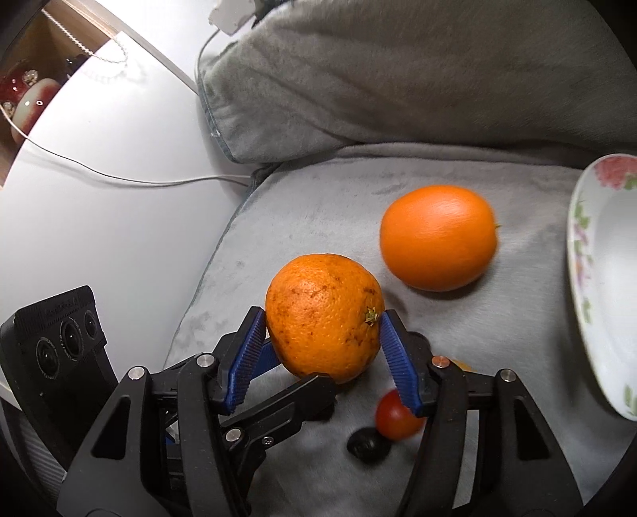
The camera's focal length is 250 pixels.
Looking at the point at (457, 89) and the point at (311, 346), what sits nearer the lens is the point at (311, 346).
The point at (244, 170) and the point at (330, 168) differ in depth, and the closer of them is the point at (330, 168).
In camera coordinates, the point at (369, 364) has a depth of 113 millimeters.
